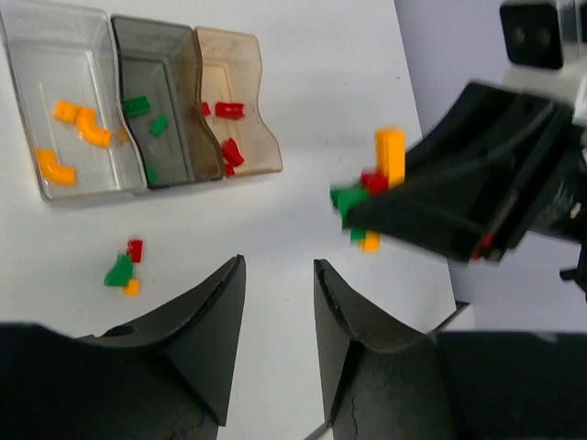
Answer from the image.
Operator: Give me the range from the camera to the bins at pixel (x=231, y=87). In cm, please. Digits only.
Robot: 46.2
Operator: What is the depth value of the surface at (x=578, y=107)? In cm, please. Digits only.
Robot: 19.4
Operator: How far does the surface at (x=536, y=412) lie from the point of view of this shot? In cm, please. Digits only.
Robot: 2.9
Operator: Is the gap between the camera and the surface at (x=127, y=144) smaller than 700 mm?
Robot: yes
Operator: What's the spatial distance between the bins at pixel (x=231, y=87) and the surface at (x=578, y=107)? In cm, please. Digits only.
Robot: 37.3
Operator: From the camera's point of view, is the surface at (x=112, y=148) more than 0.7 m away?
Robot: no
